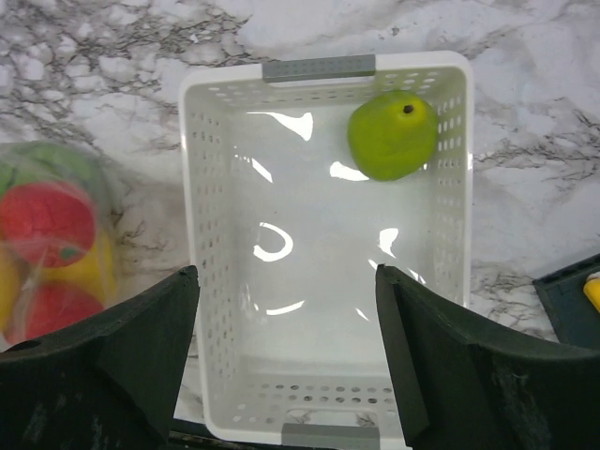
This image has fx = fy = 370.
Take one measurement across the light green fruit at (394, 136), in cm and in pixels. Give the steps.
Actual span ≈ 6.5 cm
Opposite edges: (375, 97), (412, 172)
Span in pixels = √((412 - 375)² + (172 - 97)²) = 84 px
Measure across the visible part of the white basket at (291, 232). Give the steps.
Actual span ≈ 20.5 cm
Opposite edges: (194, 264), (468, 247)
Span in pixels = √((468 - 194)² + (264 - 247)²) = 275 px
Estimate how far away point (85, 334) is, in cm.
8.2
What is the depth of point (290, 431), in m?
0.300
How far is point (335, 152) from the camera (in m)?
0.342
